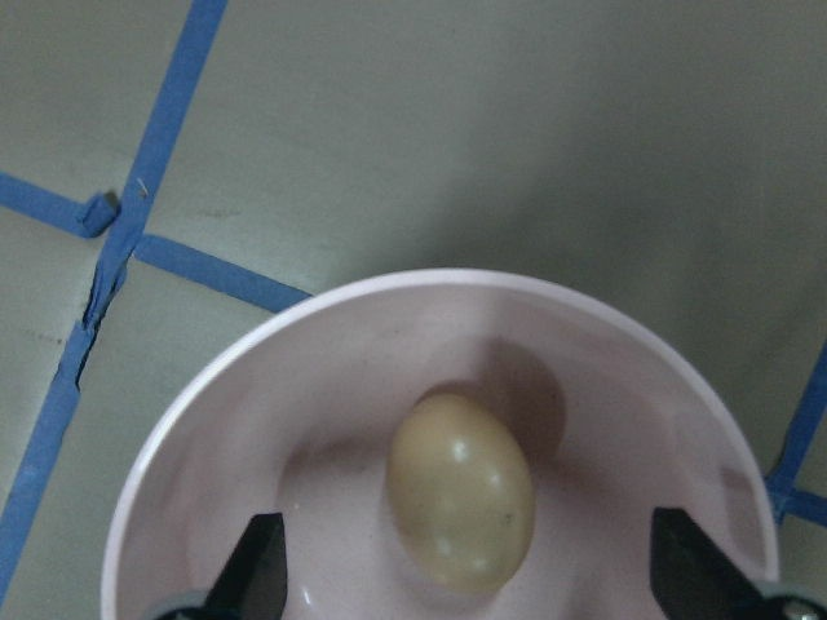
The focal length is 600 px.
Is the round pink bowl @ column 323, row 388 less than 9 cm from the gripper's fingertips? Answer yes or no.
yes
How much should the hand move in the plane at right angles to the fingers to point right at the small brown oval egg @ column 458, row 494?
left by 0.1 cm, up by 0.6 cm
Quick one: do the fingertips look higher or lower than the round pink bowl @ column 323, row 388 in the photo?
lower
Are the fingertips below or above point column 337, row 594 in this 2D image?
above
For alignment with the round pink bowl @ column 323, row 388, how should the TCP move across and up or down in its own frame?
left by 4.0 cm, up by 3.2 cm
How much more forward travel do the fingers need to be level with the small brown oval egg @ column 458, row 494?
0.6 cm
